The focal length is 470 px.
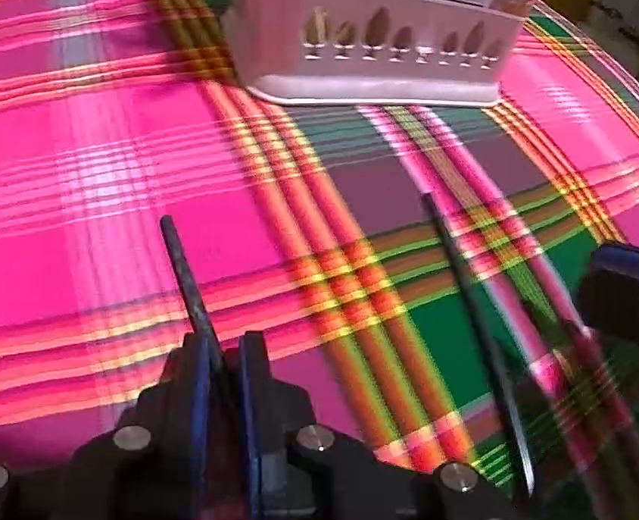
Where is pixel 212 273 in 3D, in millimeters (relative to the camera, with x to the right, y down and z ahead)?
(-33, 4, 141)

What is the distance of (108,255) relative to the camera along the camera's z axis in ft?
0.445

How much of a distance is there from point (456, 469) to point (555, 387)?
0.301 ft

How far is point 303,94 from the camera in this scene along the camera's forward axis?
0.197 m

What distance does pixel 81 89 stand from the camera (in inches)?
6.99

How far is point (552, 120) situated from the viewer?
0.245m

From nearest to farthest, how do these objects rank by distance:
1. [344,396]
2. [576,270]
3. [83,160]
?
[344,396]
[83,160]
[576,270]

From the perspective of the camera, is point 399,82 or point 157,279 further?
point 399,82

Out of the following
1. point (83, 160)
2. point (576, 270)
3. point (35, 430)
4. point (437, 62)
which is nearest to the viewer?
point (35, 430)

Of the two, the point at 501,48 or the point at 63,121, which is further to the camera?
the point at 501,48

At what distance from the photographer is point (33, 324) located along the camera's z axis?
117 millimetres

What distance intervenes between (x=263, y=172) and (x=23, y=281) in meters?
0.093

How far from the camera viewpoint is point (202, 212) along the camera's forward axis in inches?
6.03

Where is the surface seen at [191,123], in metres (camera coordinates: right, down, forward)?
(-0.050, -0.055, 0.177)

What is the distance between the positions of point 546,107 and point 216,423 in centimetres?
25.4

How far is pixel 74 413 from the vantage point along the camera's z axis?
0.107m

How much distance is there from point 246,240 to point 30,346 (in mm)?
76

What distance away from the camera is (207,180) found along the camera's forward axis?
0.162 metres

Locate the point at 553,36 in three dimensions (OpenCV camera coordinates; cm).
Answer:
(21.5, -18.4, 33.7)

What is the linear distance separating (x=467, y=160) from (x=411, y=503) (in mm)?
163

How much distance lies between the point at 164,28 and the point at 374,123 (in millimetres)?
125

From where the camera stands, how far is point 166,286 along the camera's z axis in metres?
0.135

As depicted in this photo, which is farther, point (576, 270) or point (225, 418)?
point (576, 270)
